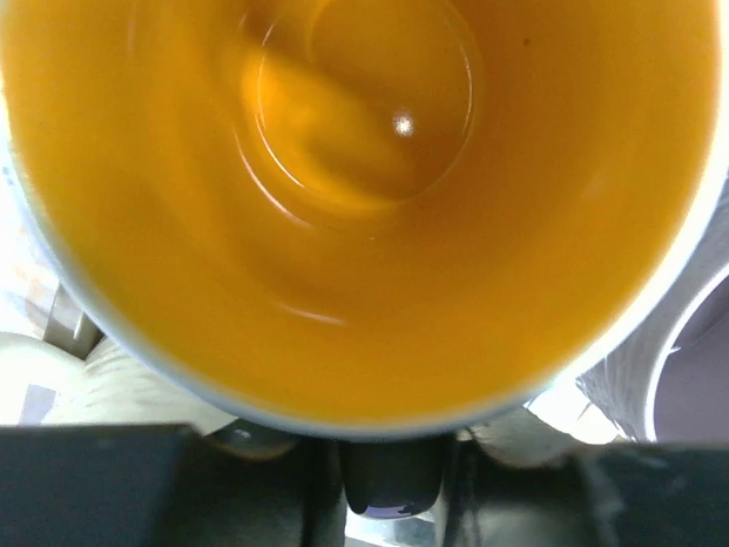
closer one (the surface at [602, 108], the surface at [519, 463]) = the surface at [519, 463]
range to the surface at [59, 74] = 74 millimeters
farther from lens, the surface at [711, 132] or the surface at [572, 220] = the surface at [572, 220]
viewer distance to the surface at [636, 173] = 73 millimeters
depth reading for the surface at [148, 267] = 80 millimeters
